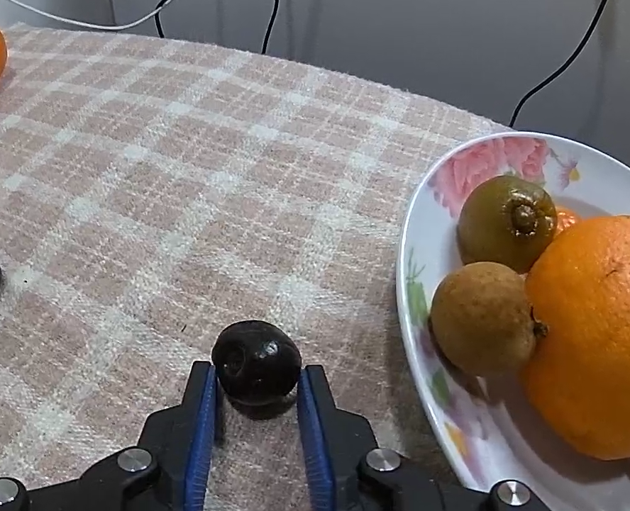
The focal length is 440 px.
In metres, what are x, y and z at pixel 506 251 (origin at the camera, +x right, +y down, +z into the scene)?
(0.057, -0.002, 0.121)

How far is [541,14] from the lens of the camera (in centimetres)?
29.3

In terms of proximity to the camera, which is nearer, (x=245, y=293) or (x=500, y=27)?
(x=245, y=293)

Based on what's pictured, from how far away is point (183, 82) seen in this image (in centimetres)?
22.2

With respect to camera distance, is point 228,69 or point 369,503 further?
point 228,69

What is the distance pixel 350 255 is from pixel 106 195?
0.10m

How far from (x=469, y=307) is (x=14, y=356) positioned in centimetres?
13.9

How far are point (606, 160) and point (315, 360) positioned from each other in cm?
16.2

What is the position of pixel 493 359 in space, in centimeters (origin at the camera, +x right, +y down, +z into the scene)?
(4.3, 2.4, 9.6)

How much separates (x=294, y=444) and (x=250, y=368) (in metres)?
0.03

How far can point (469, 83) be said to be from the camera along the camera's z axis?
370mm

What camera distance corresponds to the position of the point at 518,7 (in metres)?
0.30

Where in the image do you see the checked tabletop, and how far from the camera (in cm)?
(121, 188), 17.1 cm

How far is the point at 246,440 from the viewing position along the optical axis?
0.12 metres

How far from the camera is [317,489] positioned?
0.08m

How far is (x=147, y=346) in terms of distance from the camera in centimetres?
12.9

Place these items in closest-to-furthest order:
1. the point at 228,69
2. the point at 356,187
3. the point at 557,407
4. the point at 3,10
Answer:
the point at 557,407 < the point at 356,187 < the point at 228,69 < the point at 3,10

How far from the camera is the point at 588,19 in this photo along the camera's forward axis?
0.28m
